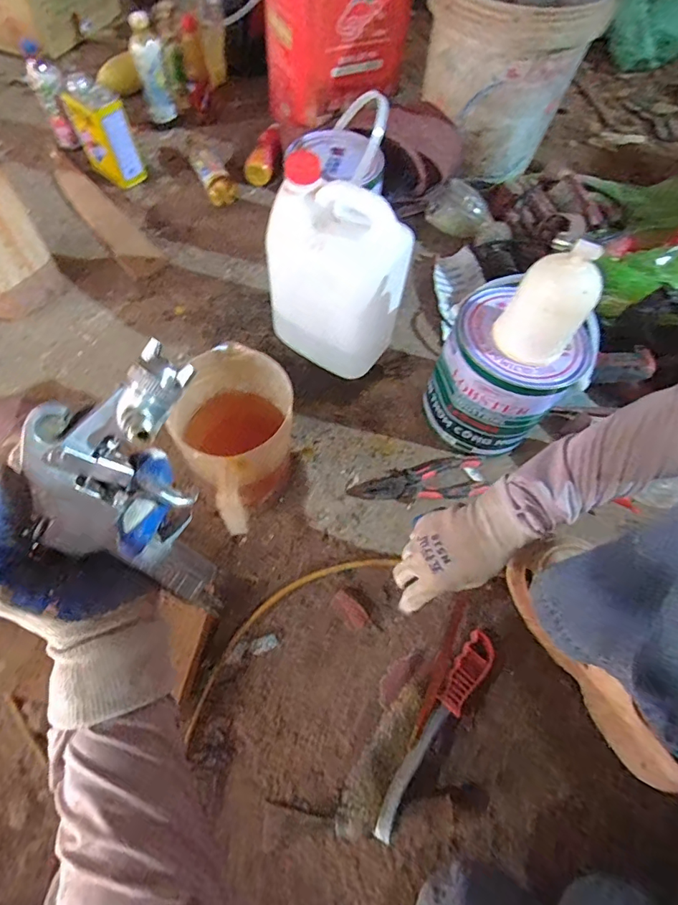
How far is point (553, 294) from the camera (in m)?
0.487
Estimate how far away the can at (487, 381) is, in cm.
65.1
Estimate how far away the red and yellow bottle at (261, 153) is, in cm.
106.6
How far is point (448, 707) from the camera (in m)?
0.494
